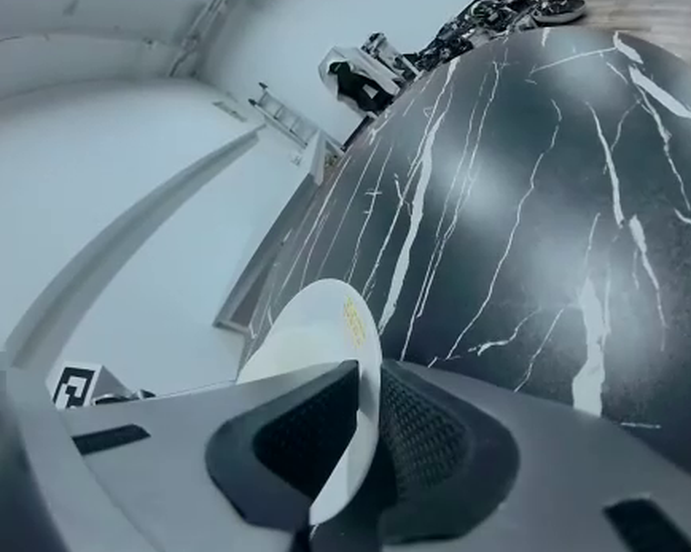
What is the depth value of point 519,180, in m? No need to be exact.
Its depth is about 0.13 m.
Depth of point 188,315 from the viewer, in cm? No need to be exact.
Point 188,315 sits about 119 cm away.
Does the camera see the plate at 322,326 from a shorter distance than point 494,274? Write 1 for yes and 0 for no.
0
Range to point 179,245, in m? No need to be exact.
Point 179,245 sits about 1.40 m away.
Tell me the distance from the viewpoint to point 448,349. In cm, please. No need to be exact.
Point 448,349 sits about 14 cm away.
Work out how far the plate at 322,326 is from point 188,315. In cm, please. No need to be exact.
Just about 133 cm.
